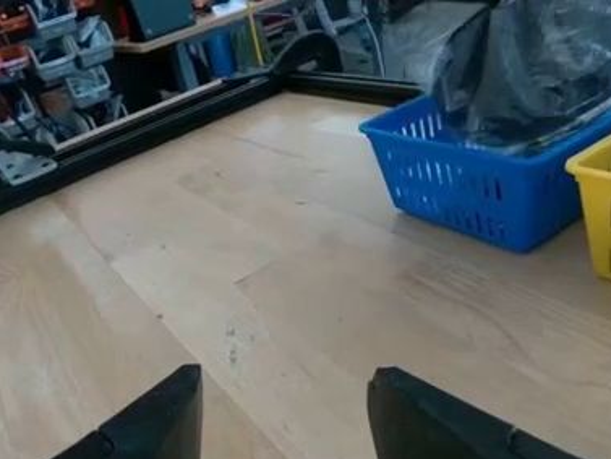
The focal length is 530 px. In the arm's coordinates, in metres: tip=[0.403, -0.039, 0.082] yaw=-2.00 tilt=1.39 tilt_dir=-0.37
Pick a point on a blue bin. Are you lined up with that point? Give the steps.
Blue bin: at (501, 197)
Going straight down, the gripper lands: below the image
Gap right in the image ~ 0.104 m
Gap up in the image ~ 0.148 m
Image right, in the arm's axes = (cos(yaw), sin(yaw)) = (cos(-2.00), sin(-2.00)) = (-0.416, -0.909)
Image up, in the arm's axes = (-sin(yaw), cos(yaw)) = (0.909, -0.416)
Move = gap right * image right + gap up * image up = 0.104 * (-0.416, -0.909) + 0.148 * (0.909, -0.416) = (0.091, -0.156) m
Target = tip + move = (0.403, -0.039) + (0.091, -0.156) = (0.494, -0.195) m
Distance to move = sqrt(0.091**2 + (-0.156)**2) = 0.181 m
Lined up (within 0.02 m)? 0.181 >= 0.02, so no
